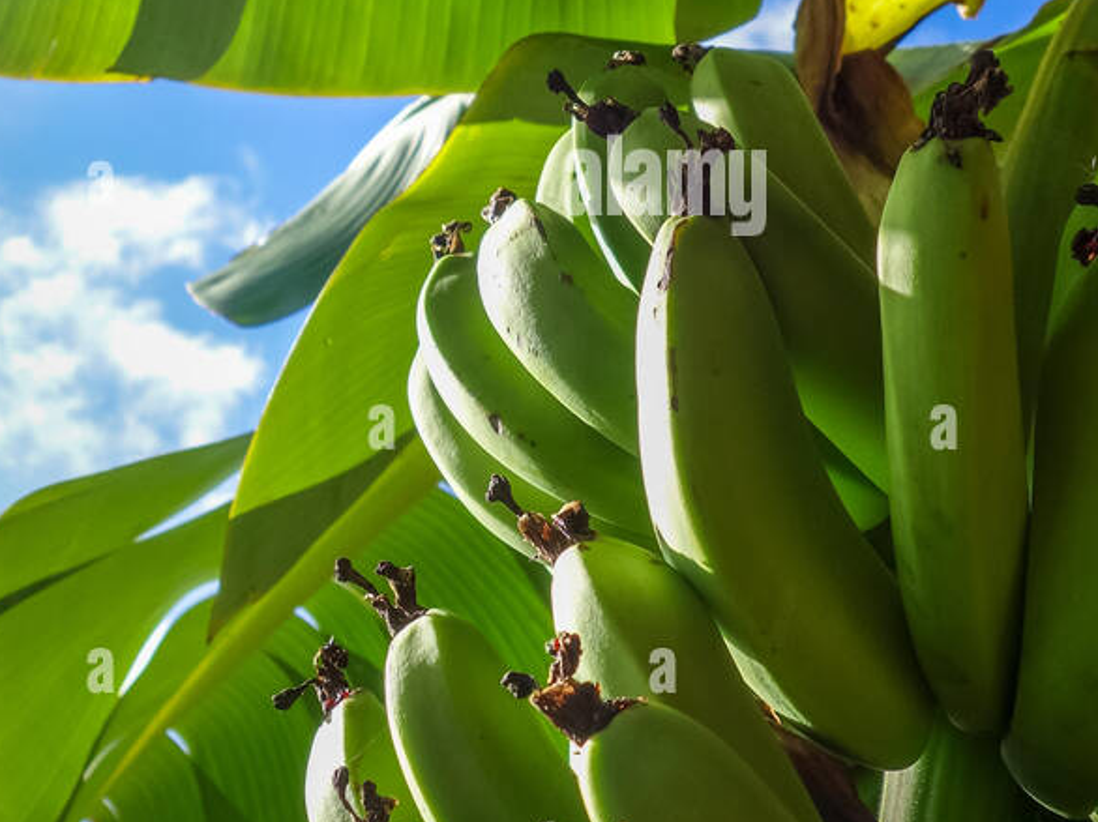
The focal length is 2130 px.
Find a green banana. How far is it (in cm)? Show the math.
Position in the image: (956, 405)
Edge pixels: (967, 727), (973, 60)
Span in pixels = √((973 - 967)² + (727 - 60)²) = 667 px
Physical span ≈ 17.0 cm
Depth = focal length × physical span / span in pixels = 2130 × 17.0 / 667 = 54.3 cm
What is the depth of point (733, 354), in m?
0.551
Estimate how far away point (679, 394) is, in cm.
54.2
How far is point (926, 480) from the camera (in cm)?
53.9
